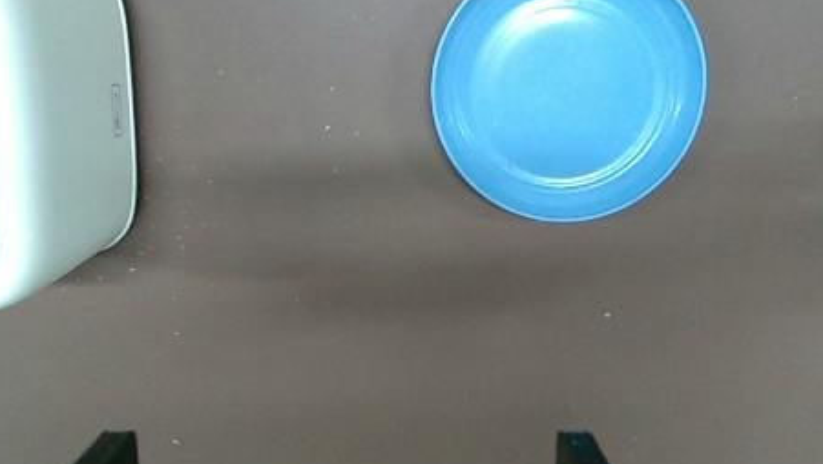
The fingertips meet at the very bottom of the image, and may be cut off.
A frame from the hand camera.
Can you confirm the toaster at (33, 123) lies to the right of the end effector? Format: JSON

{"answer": false}

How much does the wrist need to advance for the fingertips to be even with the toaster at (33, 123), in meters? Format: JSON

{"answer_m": 0.242}

